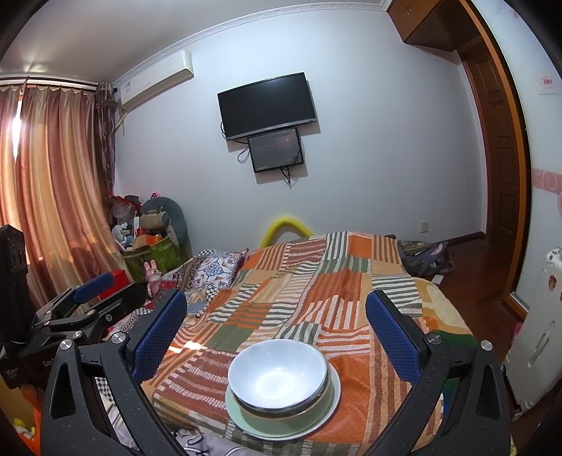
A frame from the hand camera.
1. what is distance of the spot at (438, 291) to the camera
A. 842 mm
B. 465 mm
B
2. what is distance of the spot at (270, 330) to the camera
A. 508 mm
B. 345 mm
A
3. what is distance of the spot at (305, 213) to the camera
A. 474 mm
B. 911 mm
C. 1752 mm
C
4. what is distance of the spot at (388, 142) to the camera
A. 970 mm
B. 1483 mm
B
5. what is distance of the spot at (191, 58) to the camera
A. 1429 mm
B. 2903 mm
A
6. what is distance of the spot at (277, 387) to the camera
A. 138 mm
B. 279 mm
B
